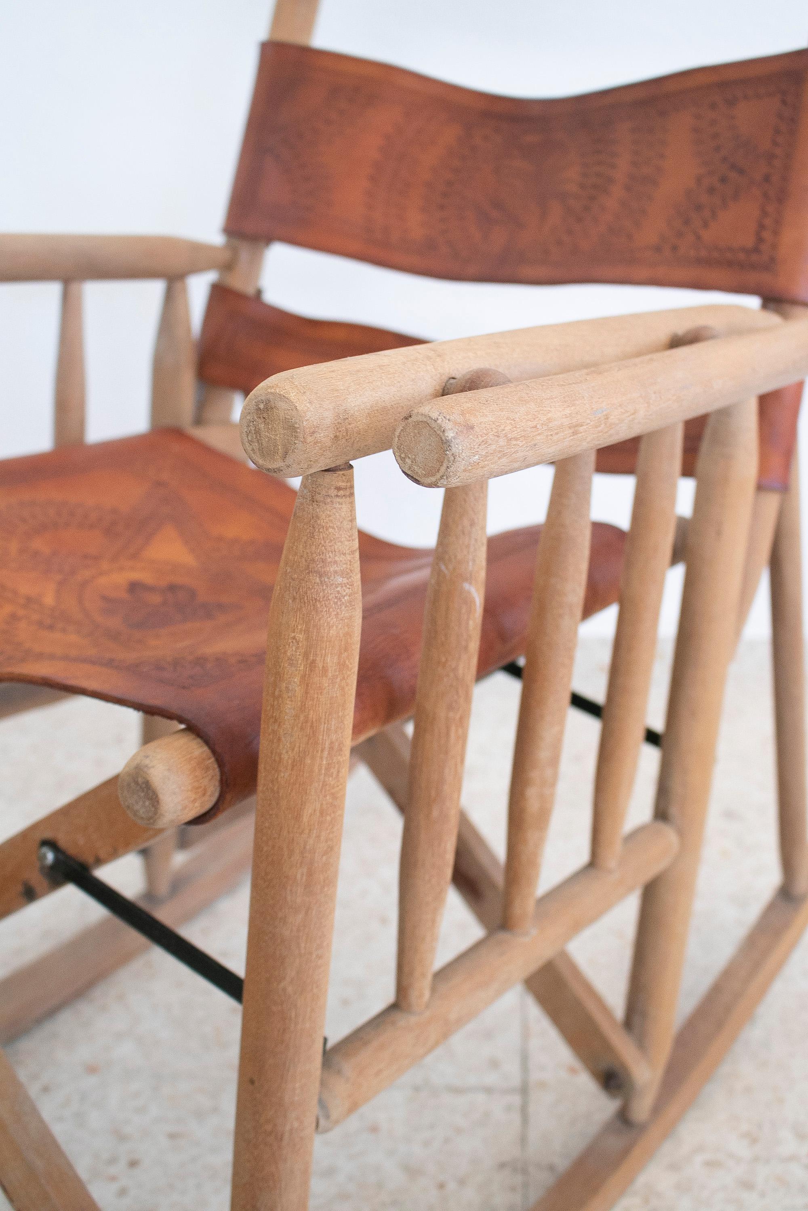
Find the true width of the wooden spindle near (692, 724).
I'd say 3.5cm.
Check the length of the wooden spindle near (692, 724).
I make the wooden spindle near (692, 724) about 51.3cm.
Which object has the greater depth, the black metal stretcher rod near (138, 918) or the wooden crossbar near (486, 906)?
The wooden crossbar is the more distant one.
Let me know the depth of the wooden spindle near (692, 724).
Maybe 127.4cm.
